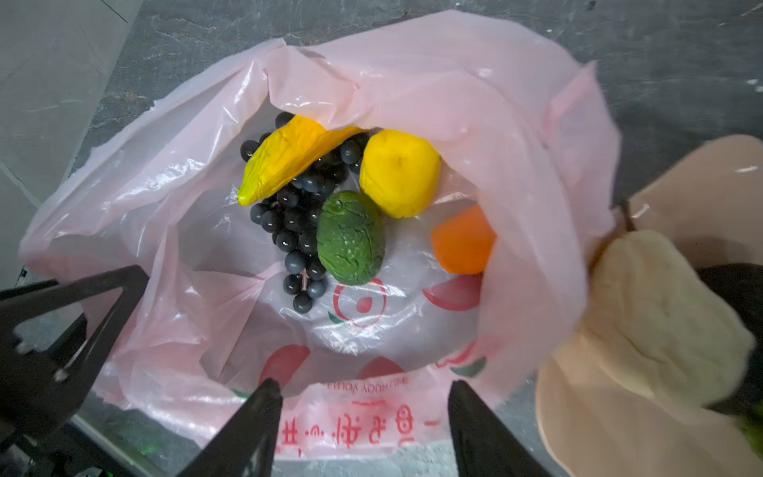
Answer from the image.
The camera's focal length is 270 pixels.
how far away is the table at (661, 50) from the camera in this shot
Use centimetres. 21.9 cm
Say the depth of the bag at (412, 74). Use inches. 5.0 in
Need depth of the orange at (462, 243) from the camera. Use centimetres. 20.1 cm
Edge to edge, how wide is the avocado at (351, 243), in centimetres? 5.2 cm
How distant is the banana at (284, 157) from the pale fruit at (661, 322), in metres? 0.222 m
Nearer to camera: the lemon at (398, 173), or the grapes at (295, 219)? the lemon
